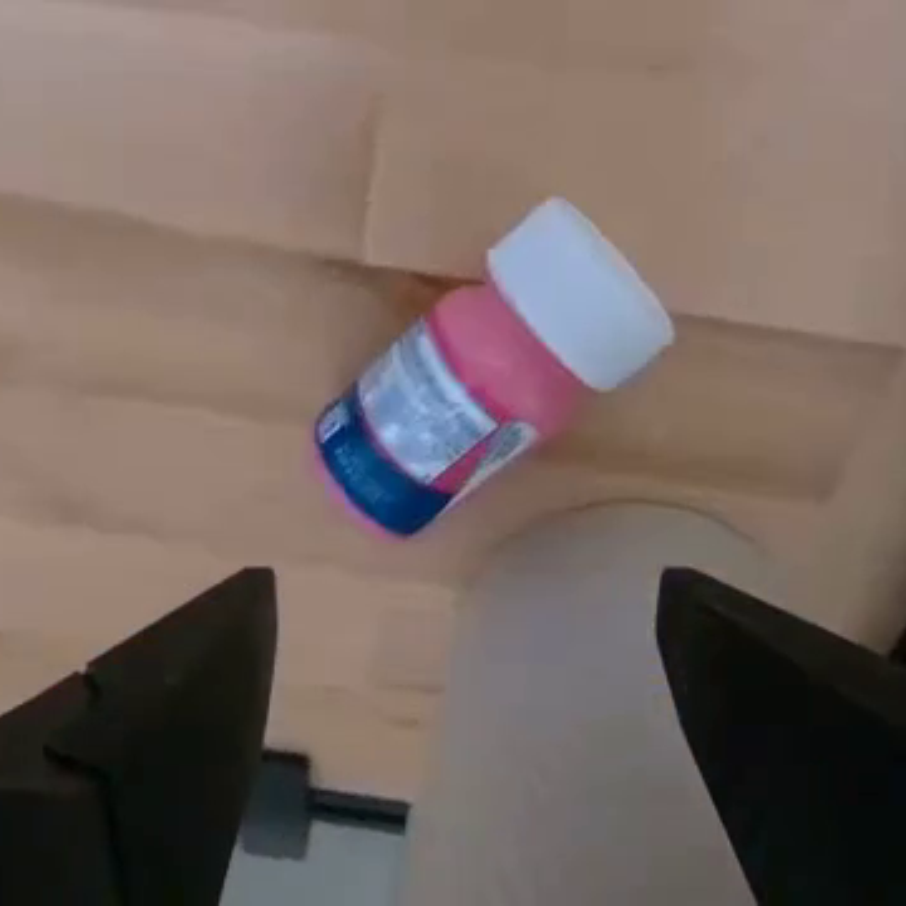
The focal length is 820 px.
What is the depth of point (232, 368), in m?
0.21
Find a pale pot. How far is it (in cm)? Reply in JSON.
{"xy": [582, 680], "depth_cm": 16.5}
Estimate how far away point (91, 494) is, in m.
0.23
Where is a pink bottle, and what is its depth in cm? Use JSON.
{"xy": [481, 378], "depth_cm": 16.1}
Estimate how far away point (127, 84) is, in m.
0.17
